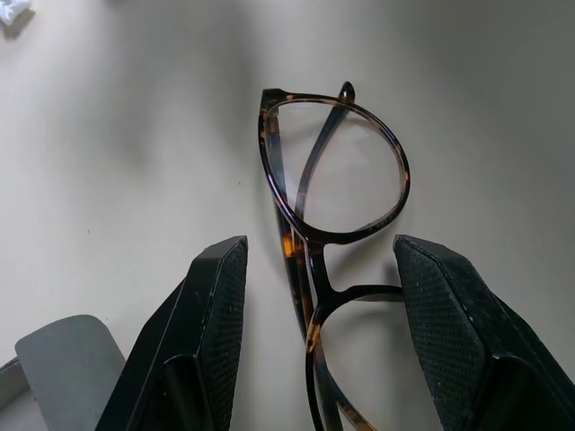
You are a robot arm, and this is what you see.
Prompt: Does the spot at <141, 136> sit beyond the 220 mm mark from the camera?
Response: nope

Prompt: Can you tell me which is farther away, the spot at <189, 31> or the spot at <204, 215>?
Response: The spot at <189, 31>, it's more distant.

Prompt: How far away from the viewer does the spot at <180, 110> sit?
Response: Maybe 150 mm.

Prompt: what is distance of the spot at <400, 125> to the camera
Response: I'd say 119 mm.

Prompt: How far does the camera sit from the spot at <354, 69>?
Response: Estimated at 129 mm.

